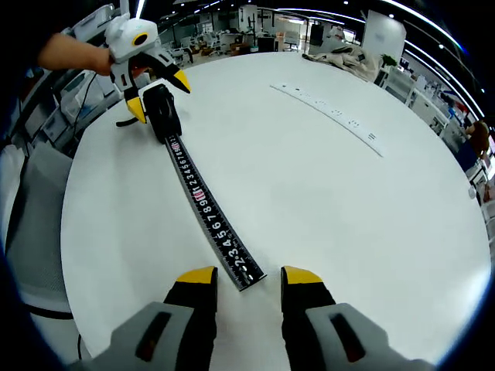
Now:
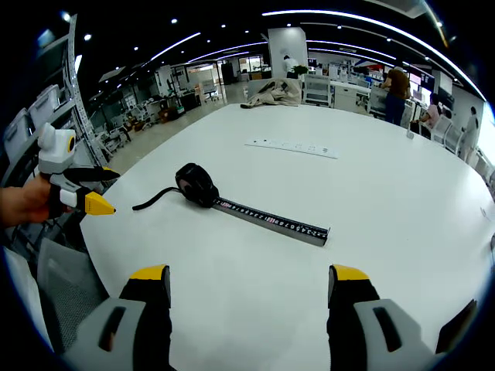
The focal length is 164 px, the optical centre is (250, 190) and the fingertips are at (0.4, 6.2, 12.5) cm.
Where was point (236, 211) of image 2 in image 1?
[176, 159]
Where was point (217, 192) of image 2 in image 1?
[178, 126]
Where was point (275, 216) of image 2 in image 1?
[208, 192]
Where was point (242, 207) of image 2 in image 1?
[186, 158]
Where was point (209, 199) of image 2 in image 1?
[162, 133]
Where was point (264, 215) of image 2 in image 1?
[198, 182]
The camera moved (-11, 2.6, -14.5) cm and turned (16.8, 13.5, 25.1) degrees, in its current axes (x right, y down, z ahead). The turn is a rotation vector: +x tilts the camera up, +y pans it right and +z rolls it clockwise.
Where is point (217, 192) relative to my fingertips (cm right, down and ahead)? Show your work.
Same point in image 1: (178, 126)
Lens distortion: too large to triangulate
Estimated depth ≈ 34.6 cm
Right of the camera = (x - centre x) × depth / focal length = (217 - 250) × 34.6 / 164 = -7.0 cm
Down from the camera = (y - centre y) × depth / focal length = (192 - 190) × 34.6 / 164 = 0.4 cm
From the fingertips = (right, down, depth) - fingertips = (-7.0, 0.4, 34.6) - (0.4, 6.2, 12.5) = (-7.4, -5.8, 22.1) cm
Between the fingers? no
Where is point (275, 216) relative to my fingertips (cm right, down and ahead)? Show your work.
Same point in image 1: (208, 192)
Lens distortion: small
Corrected for the turn = (208, 192) rotated by (-16.8, -13.5, -25.1) degrees = (177, 273)
Shift in x = 177 - 275 = -98 px
Pixels from centre = 177 - 250 = -73 px
Depth = (focal length × move right - pixels from centre × move ahead) / shift = (164 × (-11) - (-73) × (-14.5)) / (-98) = (-1804 - 1058.5) / (-98) = -2862.5 / (-98) = 29.2 cm
Right of the camera ≈ 4.6 cm
Down from the camera ≈ 4.7 cm
From the fingertips = (right, down, depth) - fingertips = (4.6, 4.7, 29.2) - (0.4, 6.2, 12.5) = (4.2, -1.5, 16.7) cm
Between the fingers? no
